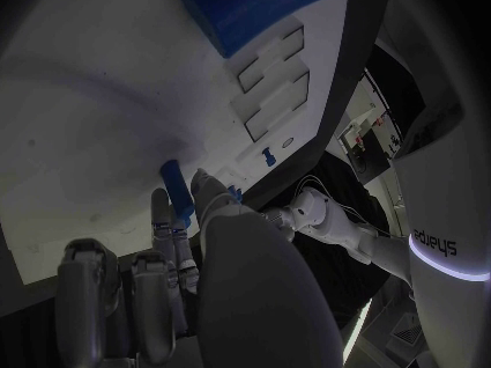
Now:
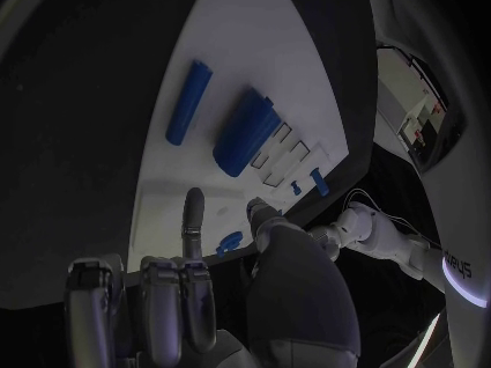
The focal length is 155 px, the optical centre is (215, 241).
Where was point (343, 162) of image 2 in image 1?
[309, 143]
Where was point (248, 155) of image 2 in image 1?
[274, 12]
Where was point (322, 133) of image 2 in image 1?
[312, 92]
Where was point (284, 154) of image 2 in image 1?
[283, 87]
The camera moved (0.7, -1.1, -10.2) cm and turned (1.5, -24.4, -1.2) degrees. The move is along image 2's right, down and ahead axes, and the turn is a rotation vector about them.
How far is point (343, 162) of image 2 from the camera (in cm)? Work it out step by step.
Match in image 1: (309, 143)
Lens distortion: too large to triangulate
Depth ~ 29.1 cm
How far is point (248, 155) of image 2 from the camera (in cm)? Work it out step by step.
Match in image 1: (274, 12)
Lens distortion: too large to triangulate
Depth ~ 12.2 cm
